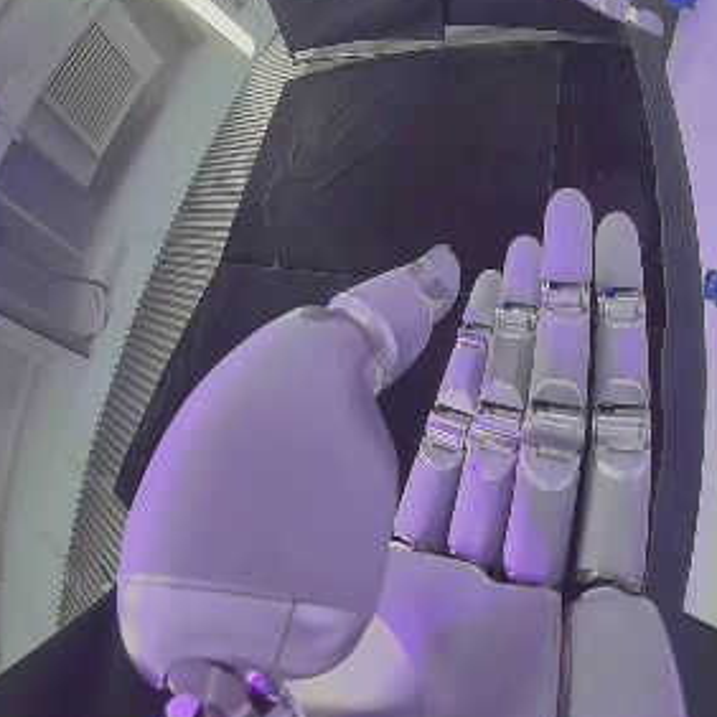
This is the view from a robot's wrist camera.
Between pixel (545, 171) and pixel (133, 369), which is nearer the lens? Pixel (545, 171)
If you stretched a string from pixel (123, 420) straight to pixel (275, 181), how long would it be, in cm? 92 centimeters
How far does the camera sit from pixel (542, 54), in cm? 81 centimeters
